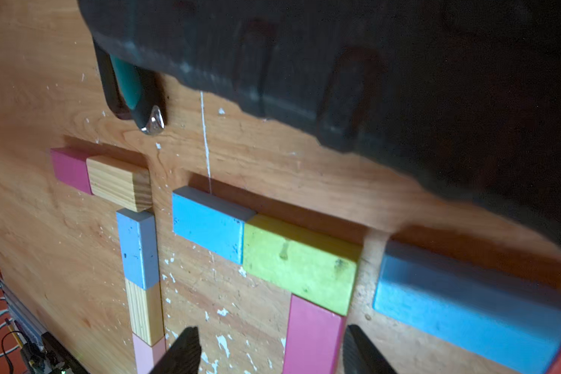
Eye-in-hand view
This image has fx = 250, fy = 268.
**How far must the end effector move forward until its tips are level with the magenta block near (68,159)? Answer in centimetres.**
About 15.1 centimetres

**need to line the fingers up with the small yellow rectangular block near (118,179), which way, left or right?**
Left

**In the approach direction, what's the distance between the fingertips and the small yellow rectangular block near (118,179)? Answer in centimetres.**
About 11.5 centimetres

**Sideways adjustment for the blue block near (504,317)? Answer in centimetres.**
Right 8.4 centimetres

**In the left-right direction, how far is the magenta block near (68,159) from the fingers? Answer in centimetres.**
Left 18.4 centimetres

